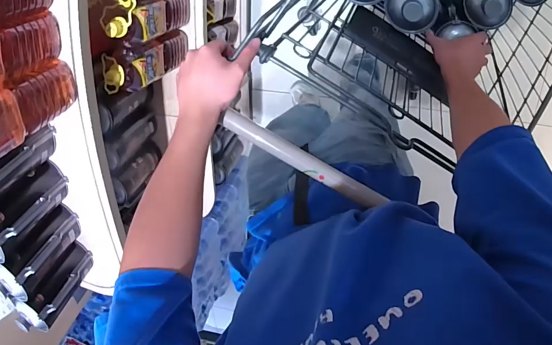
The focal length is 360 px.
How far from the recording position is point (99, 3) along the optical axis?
0.79m

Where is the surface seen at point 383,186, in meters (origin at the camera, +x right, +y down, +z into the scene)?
(0.173, 0.025, 0.562)

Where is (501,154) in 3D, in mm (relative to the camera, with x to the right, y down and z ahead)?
(238, -13, 326)

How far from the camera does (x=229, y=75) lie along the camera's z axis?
431 millimetres

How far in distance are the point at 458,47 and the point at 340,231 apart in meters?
0.43

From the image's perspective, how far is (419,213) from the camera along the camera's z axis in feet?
1.49

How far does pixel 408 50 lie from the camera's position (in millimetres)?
639

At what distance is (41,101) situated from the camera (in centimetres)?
46.4

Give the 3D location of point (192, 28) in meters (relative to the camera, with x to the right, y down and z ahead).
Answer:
(-0.225, -0.370, 0.867)

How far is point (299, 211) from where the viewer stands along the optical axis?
1.846 ft

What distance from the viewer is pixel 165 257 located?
1.161ft

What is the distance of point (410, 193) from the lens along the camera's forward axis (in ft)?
1.86

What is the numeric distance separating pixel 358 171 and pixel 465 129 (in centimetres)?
19.6

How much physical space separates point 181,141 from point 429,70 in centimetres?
48.6

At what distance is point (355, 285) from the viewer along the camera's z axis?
0.986ft
